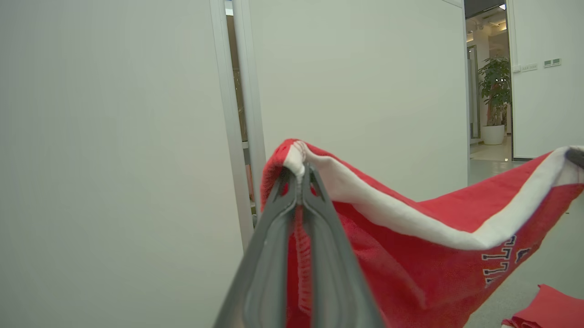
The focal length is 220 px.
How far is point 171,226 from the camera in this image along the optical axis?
43.5 centimetres

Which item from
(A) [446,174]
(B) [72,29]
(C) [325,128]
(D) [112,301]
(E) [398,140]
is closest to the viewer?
(B) [72,29]

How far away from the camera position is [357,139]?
2.183 ft

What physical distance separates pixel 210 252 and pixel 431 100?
2.969 ft

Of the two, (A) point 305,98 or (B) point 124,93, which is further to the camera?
(A) point 305,98

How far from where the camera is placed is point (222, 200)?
480mm

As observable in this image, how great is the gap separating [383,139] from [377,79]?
192 mm

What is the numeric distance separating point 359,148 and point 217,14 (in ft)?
1.629

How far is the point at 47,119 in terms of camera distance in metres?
0.323

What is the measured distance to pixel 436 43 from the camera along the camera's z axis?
2.763 feet

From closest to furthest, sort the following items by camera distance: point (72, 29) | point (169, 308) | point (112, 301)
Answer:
point (72, 29), point (112, 301), point (169, 308)

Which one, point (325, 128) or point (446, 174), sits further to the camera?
point (446, 174)

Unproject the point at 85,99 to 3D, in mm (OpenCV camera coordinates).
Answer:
(-336, -93, 345)

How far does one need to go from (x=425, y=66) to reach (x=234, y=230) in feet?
2.826

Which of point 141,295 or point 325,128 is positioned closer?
point 141,295

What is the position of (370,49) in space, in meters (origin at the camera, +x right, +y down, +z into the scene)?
(0.239, -0.324, 0.670)

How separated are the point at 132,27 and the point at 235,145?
0.273 meters

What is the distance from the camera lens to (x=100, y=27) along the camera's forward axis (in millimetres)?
343

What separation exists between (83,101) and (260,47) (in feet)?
1.137

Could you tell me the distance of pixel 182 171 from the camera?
433 mm

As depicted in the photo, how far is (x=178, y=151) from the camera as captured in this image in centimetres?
42.5

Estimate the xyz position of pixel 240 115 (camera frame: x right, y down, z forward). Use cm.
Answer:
(-11.4, -9.1, 49.3)

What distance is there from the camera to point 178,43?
1.330 feet
